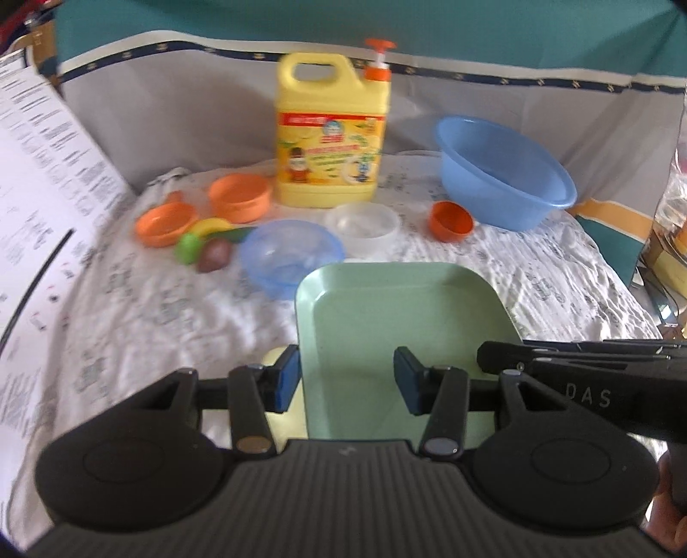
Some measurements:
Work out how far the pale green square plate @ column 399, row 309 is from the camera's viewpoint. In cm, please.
19.1 centimetres
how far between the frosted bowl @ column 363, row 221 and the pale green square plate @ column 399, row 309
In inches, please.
10.4 inches
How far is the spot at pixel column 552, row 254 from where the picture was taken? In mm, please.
451 millimetres
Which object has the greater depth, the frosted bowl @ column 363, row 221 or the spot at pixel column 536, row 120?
the spot at pixel column 536, row 120
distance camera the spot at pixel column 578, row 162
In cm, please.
56.2 centimetres
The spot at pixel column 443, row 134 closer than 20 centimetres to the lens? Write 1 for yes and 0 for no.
0
